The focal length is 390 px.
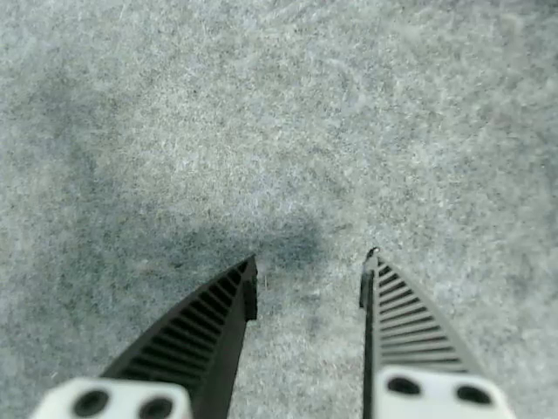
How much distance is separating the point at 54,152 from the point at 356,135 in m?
0.131

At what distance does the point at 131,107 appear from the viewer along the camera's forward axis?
0.168 m

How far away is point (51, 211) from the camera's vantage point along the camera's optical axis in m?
0.174

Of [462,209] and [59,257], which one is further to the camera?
[59,257]

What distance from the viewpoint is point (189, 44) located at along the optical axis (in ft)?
0.540

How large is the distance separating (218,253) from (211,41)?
8.7cm

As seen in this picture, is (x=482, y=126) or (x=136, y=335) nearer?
(x=482, y=126)

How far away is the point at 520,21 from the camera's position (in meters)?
0.139

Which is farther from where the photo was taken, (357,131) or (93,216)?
(93,216)

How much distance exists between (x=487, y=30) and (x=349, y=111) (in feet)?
0.183

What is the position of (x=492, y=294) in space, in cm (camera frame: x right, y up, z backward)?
(7.4, -2.9, -13.7)

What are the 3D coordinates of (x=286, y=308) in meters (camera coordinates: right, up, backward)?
(0.003, -0.038, -0.151)

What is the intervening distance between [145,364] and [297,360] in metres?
0.078

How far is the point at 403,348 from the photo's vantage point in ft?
0.280

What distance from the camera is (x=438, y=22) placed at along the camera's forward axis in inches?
5.72

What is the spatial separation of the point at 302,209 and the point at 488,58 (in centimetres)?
8.6

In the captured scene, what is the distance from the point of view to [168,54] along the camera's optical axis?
16.6cm

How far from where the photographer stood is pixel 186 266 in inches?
6.29

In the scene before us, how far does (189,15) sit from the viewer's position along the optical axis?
165 millimetres

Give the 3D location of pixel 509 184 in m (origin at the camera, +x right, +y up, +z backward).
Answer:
(0.081, 0.009, -0.138)

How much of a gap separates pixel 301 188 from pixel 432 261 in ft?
0.179
